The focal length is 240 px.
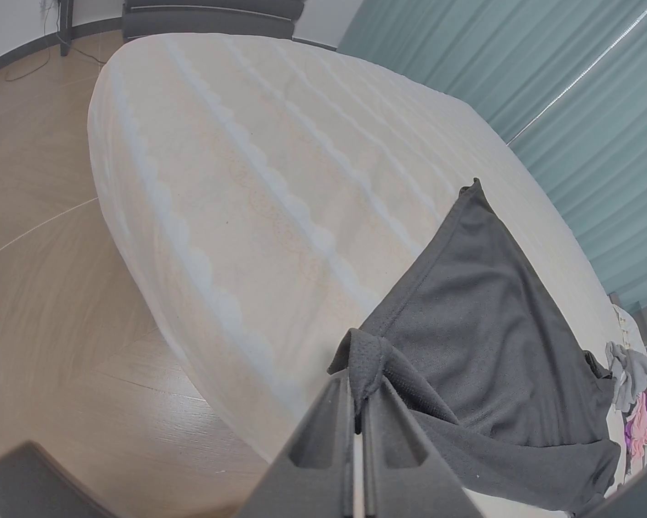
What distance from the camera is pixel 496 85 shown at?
1.031m

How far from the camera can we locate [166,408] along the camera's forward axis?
1.266ft

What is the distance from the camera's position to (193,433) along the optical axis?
383 millimetres

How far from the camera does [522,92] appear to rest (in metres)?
0.931

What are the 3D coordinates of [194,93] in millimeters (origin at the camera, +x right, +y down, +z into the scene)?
(-127, -153, 184)

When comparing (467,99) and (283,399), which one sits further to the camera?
(467,99)

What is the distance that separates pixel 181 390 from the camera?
0.415 m

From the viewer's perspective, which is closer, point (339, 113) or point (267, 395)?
point (267, 395)

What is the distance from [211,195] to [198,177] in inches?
0.74

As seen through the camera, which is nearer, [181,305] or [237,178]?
[181,305]

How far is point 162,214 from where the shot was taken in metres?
0.138

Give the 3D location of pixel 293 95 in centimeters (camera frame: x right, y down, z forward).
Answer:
(-4.0, -18.8, 24.2)

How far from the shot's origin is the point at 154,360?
41.9 cm

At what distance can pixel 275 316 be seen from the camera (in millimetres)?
132

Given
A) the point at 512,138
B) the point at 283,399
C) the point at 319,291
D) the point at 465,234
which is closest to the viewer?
the point at 283,399

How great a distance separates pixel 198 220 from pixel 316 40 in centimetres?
231.6

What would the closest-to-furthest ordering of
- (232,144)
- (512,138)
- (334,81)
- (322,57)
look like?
(232,144), (334,81), (322,57), (512,138)

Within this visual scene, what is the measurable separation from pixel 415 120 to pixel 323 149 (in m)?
0.273

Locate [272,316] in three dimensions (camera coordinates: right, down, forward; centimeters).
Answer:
(-2.9, 3.2, 13.1)

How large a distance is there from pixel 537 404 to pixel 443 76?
1.894 meters

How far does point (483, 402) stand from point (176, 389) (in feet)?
1.727

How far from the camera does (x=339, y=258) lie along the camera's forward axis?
163mm

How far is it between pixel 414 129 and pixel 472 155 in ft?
0.662
